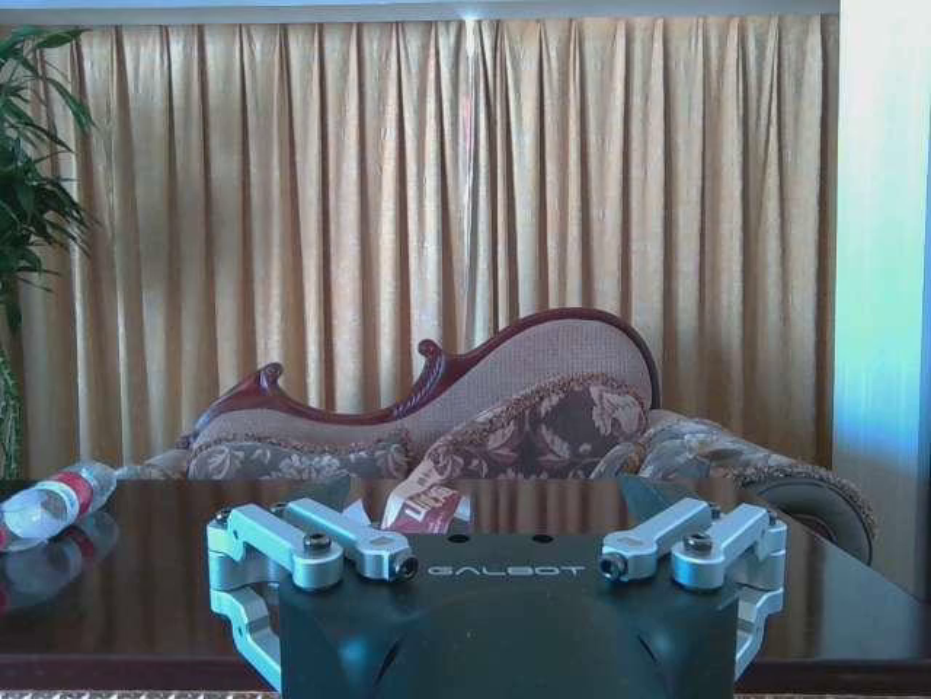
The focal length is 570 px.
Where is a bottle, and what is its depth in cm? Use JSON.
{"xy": [40, 510], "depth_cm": 60.1}
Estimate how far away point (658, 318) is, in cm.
255.1
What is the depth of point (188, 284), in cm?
256.0
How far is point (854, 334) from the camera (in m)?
2.022
